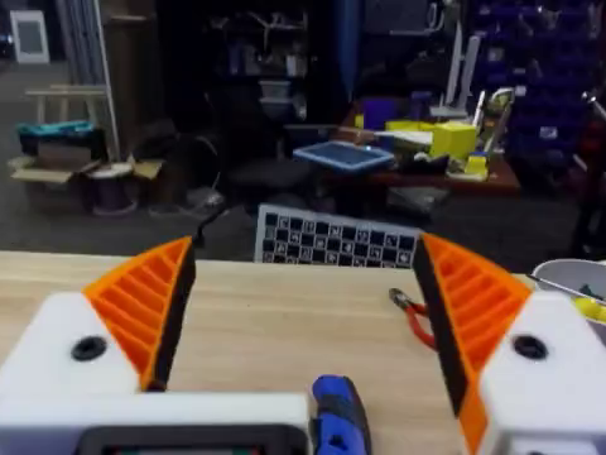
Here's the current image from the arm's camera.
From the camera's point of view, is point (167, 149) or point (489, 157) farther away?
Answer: Point (167, 149).
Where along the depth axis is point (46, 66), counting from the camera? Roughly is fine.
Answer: 4.9m.
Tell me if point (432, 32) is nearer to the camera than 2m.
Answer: No.
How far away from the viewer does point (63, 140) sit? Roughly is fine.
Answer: 3.2m.
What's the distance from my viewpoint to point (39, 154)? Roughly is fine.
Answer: 3.3m.
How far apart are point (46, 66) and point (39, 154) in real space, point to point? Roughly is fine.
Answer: 2.1m.
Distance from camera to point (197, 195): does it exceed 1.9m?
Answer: Yes.
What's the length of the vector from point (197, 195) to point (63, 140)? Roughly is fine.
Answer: 1.0m.
